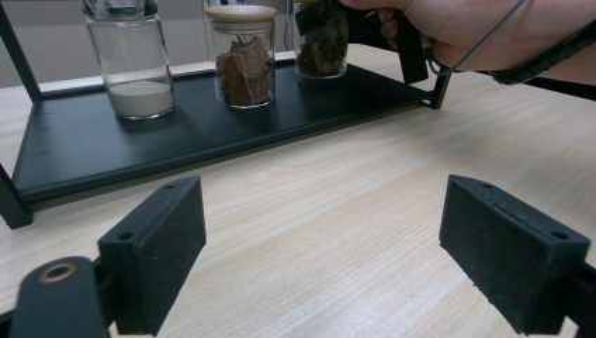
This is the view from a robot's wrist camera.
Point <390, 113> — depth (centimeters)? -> about 34.0 cm
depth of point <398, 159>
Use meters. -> about 0.255 m
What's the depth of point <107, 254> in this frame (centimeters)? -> about 6.4 cm
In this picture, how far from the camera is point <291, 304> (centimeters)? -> about 14.1 cm
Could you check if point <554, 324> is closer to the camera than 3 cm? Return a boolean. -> false
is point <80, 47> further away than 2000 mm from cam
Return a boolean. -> false
